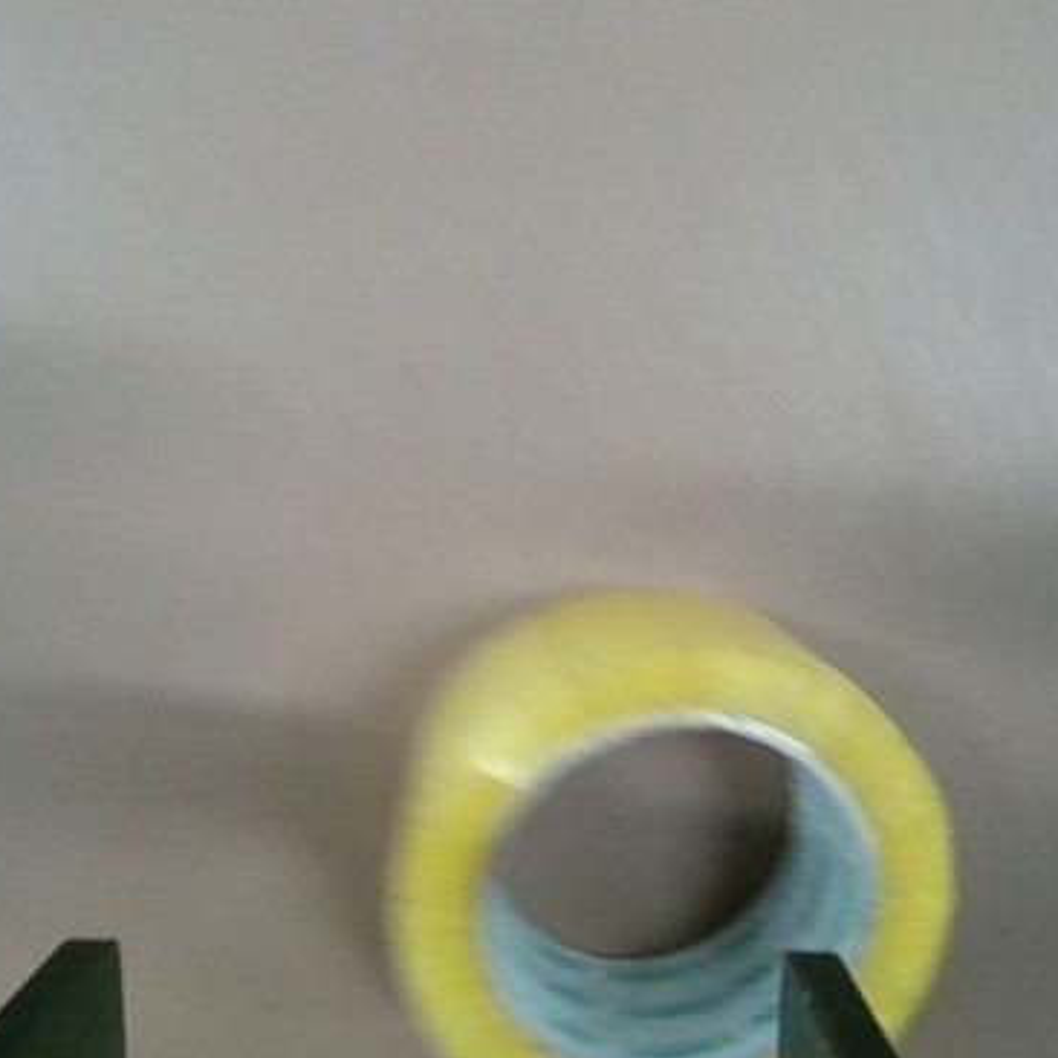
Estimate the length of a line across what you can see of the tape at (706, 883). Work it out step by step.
True span ≈ 11.1 cm
Edges: (403, 818), (943, 935)
Span in pixels = sqrt((943 - 403)^2 + (935 - 818)^2) = 553 px
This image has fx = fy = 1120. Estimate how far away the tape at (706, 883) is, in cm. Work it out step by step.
Depth = focal length * true span / span in pixels = 1120 * 11.1 / 553 = 22.5 cm
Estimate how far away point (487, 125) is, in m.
0.23
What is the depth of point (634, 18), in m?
0.23
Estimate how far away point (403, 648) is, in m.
0.25
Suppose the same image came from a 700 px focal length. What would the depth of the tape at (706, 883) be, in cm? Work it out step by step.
Depth = focal length * true span / span in pixels = 700 * 11.1 / 553 = 14.1 cm
